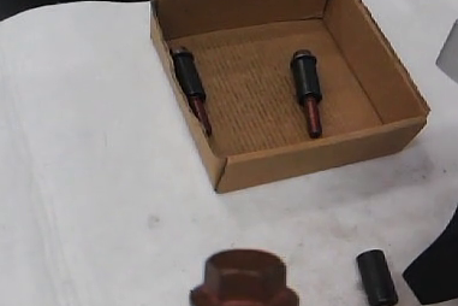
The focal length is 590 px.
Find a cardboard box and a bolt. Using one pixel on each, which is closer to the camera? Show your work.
Cardboard box: pixel (372, 57), depth ≈ 45.4 cm
Bolt: pixel (245, 287), depth ≈ 10.5 cm
Depths: 10.5 < 45.4
Answer: bolt
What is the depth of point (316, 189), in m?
0.410
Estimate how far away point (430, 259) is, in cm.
31.4
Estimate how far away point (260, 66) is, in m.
0.461
